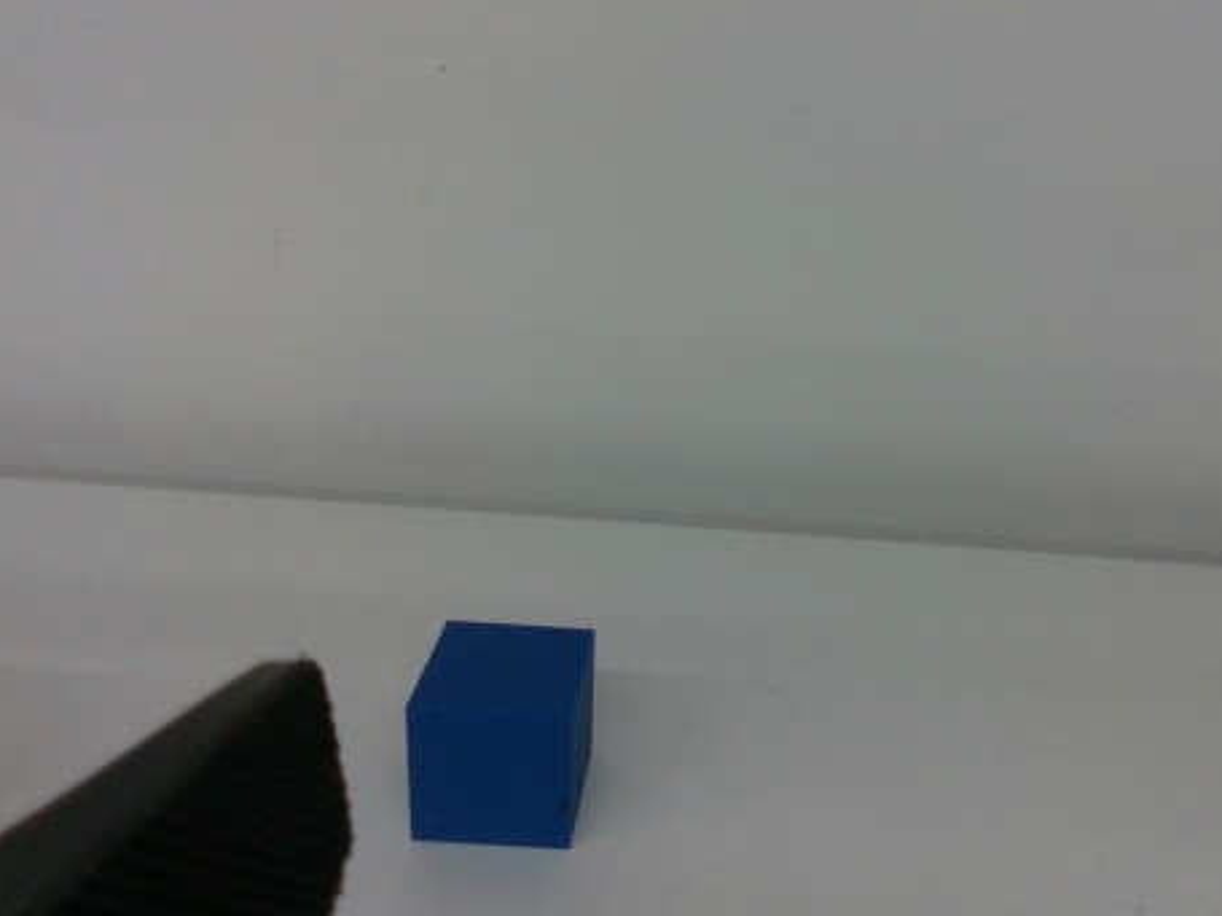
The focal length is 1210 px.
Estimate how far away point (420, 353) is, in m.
0.632
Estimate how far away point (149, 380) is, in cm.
63.6
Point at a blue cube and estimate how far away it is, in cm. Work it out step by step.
Position in the image: (503, 734)
Edge pixels: (492, 845), (505, 625)
Span in pixels = sqrt((505 - 492)^2 + (845 - 625)^2) = 220 px
True span: about 7.0 cm
Depth = focal length * true span / span in pixels = 1210 * 7.0 / 220 = 38.5 cm
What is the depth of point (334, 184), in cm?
59.7
